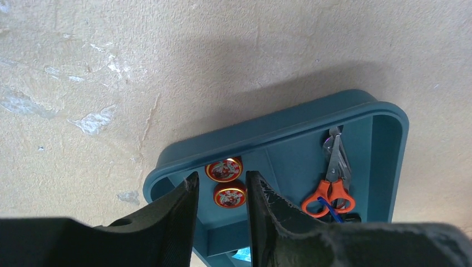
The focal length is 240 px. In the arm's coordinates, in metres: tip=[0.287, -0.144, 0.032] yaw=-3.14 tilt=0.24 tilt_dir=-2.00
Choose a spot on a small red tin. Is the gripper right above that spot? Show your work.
Small red tin: at (223, 171)
Spot straight below the gripper: (225, 163)
Offset right in the picture ~ -0.002 m
Offset up in the picture ~ -0.007 m
Picture right, in the arm's axes = (cos(yaw), sin(yaw)) = (cos(-3.14), sin(-3.14)) = (-1.000, -0.002)
Picture up, in the arm's axes = (-sin(yaw), cos(yaw)) = (0.002, -1.000)
Move = offset right * picture right + offset up * picture up = -0.002 * (-1.000, -0.002) + (-0.007) * (0.002, -1.000) = (0.002, 0.007) m
Target = tip + move = (0.287, -0.144) + (0.002, 0.007) = (0.289, -0.137) m
Distance to move = sqrt(0.002**2 + 0.007**2) = 0.007 m
Lined up (within 0.02 m)? 0.007 < 0.02, so yes
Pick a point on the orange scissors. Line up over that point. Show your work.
Orange scissors: at (332, 191)
Spot straight below the gripper: (225, 163)
Offset right in the picture ~ 0.083 m
Offset up in the picture ~ -0.038 m
Picture right, in the arm's axes = (cos(yaw), sin(yaw)) = (cos(-3.14), sin(-3.14)) = (-1.000, -0.002)
Picture up, in the arm's axes = (-sin(yaw), cos(yaw)) = (0.002, -1.000)
Move = offset right * picture right + offset up * picture up = 0.083 * (-1.000, -0.002) + (-0.038) * (0.002, -1.000) = (-0.083, 0.038) m
Target = tip + move = (0.287, -0.144) + (-0.083, 0.038) = (0.204, -0.106) m
Distance to move = sqrt((-0.083)**2 + 0.038**2) = 0.091 m
Lined up before moving (within 0.02 m)? 0.091 >= 0.02, so no
